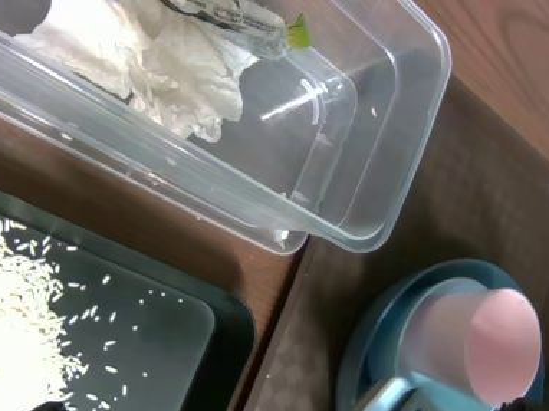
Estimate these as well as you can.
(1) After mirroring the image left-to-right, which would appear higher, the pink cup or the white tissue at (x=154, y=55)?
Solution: The white tissue
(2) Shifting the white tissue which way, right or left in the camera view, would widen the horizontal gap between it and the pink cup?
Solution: Left
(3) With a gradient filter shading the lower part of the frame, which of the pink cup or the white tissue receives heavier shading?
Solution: The pink cup
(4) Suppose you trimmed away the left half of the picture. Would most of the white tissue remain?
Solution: No
